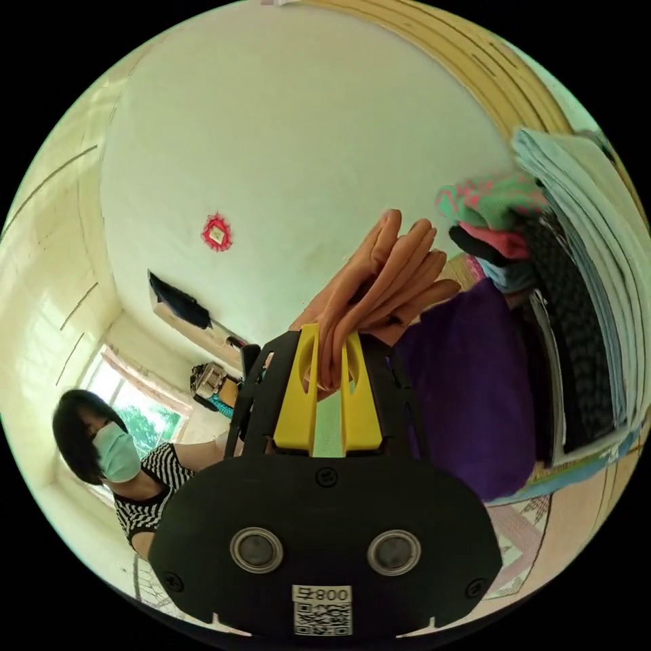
Which is nearer to us in this shot, point (306, 289) or point (207, 365)? Point (306, 289), I think.
Seen from the camera, which is farther off, point (212, 399) or point (191, 181)? The more distant is point (212, 399).
At what distance from the camera does point (350, 158) appear in m? Its depth is about 0.556 m.
What's the z-distance of point (376, 196) from the camera in m? Estimated at 0.663 m.
